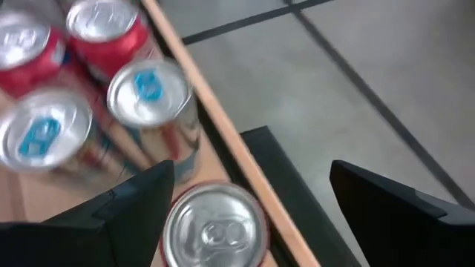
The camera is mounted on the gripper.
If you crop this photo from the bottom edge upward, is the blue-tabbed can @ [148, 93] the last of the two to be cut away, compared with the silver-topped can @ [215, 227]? yes
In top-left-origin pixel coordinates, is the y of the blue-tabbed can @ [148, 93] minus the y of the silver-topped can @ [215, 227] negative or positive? negative
